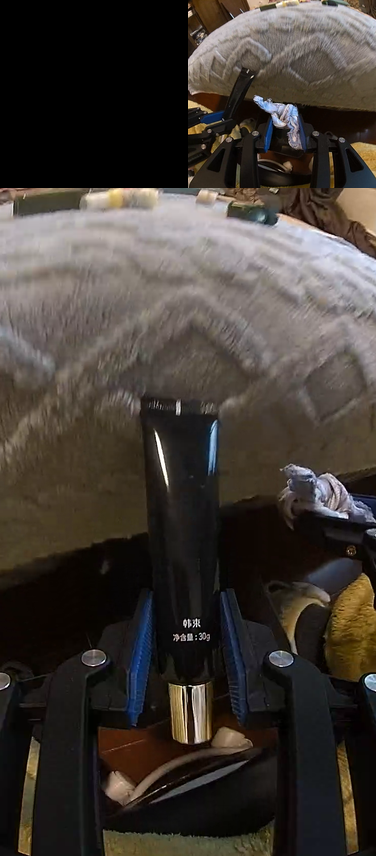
The estimated depth of the frayed pale-blue rag near (x=283, y=115) from the camera is 106 mm.
From the viewpoint of this photo, the dark container near (x=278, y=170) is 264 mm away.
Looking at the point at (x=268, y=101) and the point at (x=257, y=133), the camera sits closer to the point at (x=257, y=133).
The distance from the camera to the point at (x=288, y=46) is 96 mm.
Measured from the camera, the farther of the point at (x=256, y=92) and the point at (x=266, y=137) is the point at (x=256, y=92).
Straight-line distance, the point at (x=256, y=92) to the frayed pale-blue rag near (x=283, y=115): 102 mm.
Depth comparison of the point at (x=217, y=72) and the point at (x=306, y=138): the farther is the point at (x=217, y=72).
